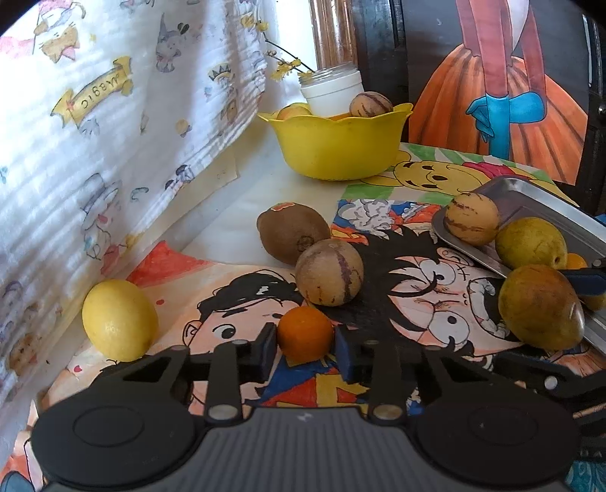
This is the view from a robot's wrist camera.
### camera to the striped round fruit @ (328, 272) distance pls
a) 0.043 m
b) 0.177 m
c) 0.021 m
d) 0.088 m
b

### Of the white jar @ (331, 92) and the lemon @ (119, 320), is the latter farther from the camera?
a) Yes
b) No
b

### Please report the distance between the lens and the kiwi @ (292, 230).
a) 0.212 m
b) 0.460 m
a

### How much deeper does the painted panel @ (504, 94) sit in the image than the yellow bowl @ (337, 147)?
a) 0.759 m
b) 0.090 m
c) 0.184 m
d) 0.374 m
c

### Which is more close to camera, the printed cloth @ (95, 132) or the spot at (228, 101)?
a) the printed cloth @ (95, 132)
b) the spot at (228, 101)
a

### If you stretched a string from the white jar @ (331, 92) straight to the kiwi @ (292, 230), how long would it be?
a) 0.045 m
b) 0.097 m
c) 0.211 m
c

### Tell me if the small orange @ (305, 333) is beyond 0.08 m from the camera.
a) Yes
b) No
a

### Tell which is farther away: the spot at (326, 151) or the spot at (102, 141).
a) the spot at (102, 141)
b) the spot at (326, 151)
b

